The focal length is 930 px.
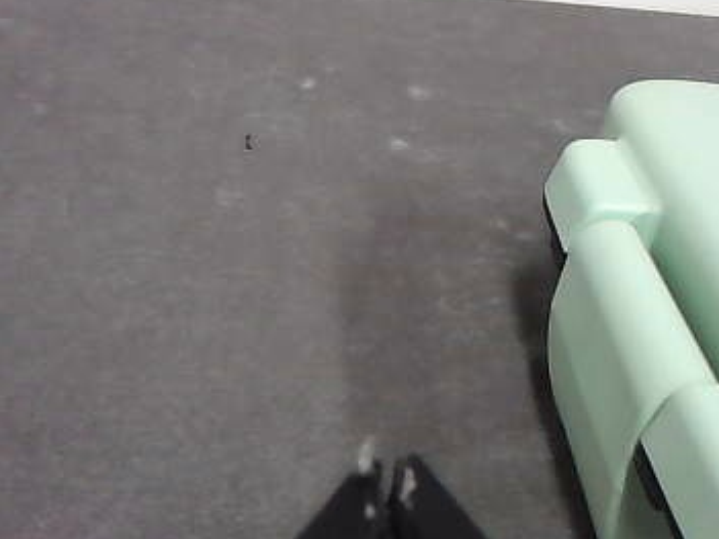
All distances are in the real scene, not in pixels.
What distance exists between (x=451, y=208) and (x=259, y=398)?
15.5 cm

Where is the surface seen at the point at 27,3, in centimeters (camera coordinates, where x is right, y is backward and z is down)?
(-20.3, -57.9, -16.3)

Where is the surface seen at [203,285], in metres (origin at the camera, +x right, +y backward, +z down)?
(-0.058, -0.350, 0.006)

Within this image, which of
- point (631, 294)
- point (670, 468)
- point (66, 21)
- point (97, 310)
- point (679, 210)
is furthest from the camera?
point (66, 21)

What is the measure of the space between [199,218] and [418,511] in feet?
0.984

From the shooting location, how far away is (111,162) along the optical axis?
0.420 metres

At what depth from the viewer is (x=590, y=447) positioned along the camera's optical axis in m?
0.257

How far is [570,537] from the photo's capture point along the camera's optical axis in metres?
0.265

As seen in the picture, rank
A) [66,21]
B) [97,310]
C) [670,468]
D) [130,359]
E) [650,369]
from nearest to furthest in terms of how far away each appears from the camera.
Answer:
[670,468]
[650,369]
[130,359]
[97,310]
[66,21]

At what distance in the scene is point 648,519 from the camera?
0.234 metres

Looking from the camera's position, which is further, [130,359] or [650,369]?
[130,359]

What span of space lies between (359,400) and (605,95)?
32.3cm

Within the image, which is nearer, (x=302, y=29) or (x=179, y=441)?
(x=179, y=441)

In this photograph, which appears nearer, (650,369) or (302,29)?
(650,369)

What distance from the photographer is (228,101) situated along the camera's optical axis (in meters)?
0.488

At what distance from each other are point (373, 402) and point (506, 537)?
0.065 metres

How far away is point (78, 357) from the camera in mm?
310

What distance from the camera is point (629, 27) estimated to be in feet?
2.190

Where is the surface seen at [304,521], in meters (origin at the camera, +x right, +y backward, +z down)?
(-0.015, -0.262, 0.071)

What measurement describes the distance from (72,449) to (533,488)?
137 mm

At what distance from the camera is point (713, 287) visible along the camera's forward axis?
24.0 cm

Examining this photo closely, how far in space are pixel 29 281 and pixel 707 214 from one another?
0.765ft

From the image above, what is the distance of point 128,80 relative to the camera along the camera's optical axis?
49.7 cm
